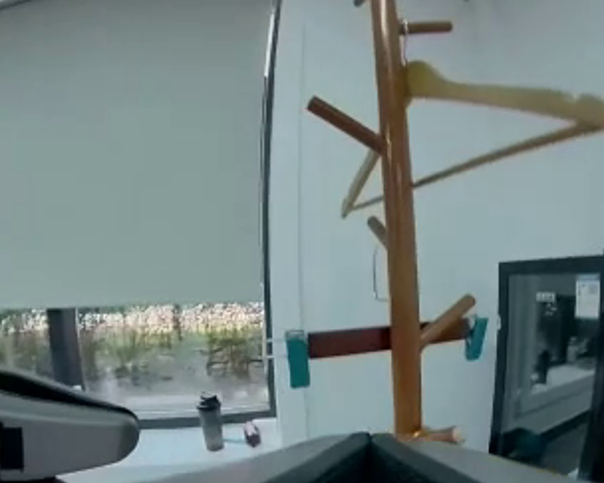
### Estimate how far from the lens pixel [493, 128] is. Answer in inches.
Its depth is about 49.3 in.

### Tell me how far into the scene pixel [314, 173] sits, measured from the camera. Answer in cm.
Somewhere near 109.5 cm.

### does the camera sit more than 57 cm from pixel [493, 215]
yes

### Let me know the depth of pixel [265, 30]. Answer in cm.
I'd say 138.8 cm.

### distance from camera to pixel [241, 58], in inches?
Close to 53.2 in.

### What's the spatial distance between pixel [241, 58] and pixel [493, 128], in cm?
Roughly 123.5 cm.

